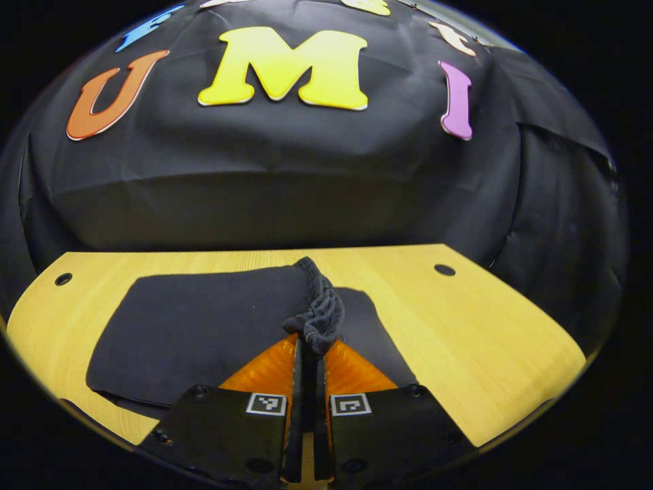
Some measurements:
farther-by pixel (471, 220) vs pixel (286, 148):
16.0cm.
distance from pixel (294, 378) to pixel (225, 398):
3.7cm.
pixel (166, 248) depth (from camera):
36.2cm.
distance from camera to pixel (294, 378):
8.5cm.
